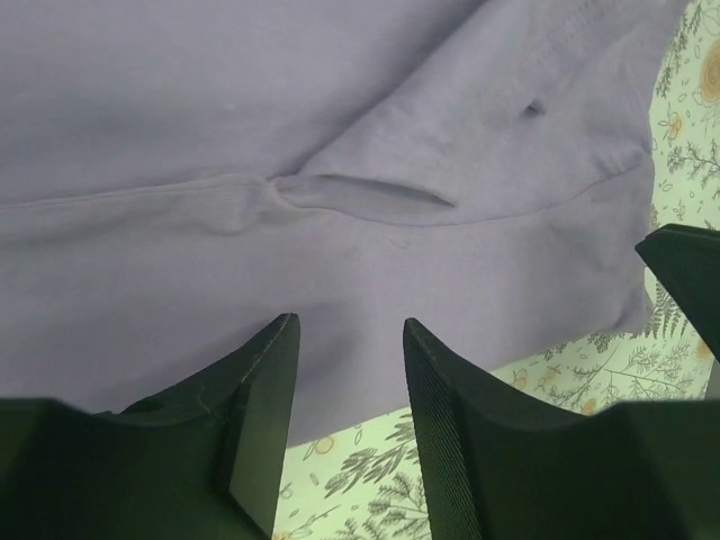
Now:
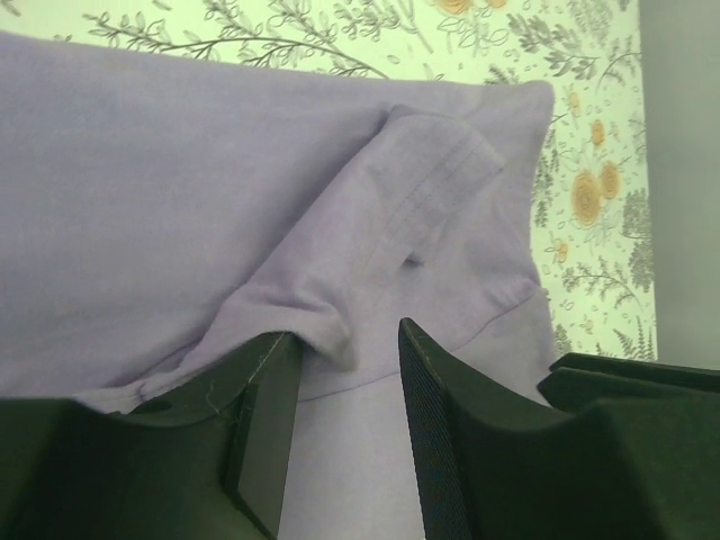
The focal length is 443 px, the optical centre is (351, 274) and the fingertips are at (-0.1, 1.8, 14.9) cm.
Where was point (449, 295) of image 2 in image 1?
[559, 150]
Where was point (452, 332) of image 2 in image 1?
[556, 188]
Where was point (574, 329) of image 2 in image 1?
[666, 212]
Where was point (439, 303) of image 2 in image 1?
[548, 156]
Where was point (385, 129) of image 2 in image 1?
out of view
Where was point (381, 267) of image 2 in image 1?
[505, 109]
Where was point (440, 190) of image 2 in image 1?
[584, 31]
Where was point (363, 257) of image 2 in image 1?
[492, 95]
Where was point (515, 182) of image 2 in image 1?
[650, 38]
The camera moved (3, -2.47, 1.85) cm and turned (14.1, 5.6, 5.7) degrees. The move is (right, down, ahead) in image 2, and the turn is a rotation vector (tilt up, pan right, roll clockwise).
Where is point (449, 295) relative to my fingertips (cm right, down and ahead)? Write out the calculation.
Same point in image 1: (559, 150)
Lens distortion: small
With the camera's turn undone = (559, 150) rotated by (-14.1, -5.6, -5.7) degrees = (494, 248)
Shift in y = 248 - 295 = -47 px
Pixels from centre = 248 - 274 = -26 px
Depth = (focal length * move down - pixels from centre * move ahead) / shift = (443 * (-2.47) - (-26) * 1.85) / (-47) = (-1094.21 - (-48.1)) / (-47) = -1046.11 / (-47) = 22.3 cm
Right of the camera = (x - centre x) * depth / focal length = (449 - 351) * 22.3 / 443 = 4.9 cm
Down from the camera = (y - centre y) * depth / focal length = (295 - 274) * 22.3 / 443 = 1.1 cm
From the fingertips = (right, down, depth) - fingertips = (4.9, 1.1, 22.3) - (-0.1, 1.8, 14.9) = (5.0, -0.7, 7.4) cm
Is that point where the fingertips would close? no
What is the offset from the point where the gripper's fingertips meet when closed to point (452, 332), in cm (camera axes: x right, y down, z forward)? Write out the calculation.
Same point in image 1: (556, 188)
Lens distortion: small
With the camera's turn undone = (556, 188) rotated by (-14.1, -5.6, -5.7) degrees = (498, 283)
Shift in y = 283 - 332 = -49 px
Pixels from centre = 283 - 274 = 9 px
Depth = (focal length * move down - pixels from centre * move ahead) / shift = (443 * (-2.47) - 9 * 1.85) / (-49) = (-1094.21 - 16.65) / (-49) = -1110.86 / (-49) = 22.7 cm
Right of the camera = (x - centre x) * depth / focal length = (452 - 351) * 22.7 / 443 = 5.2 cm
Down from the camera = (y - centre y) * depth / focal length = (332 - 274) * 22.7 / 443 = 3.0 cm
From the fingertips = (right, down, depth) - fingertips = (5.2, 3.0, 22.7) - (-0.1, 1.8, 14.9) = (5.3, 1.2, 7.8) cm
Is that point where the fingertips would close? no
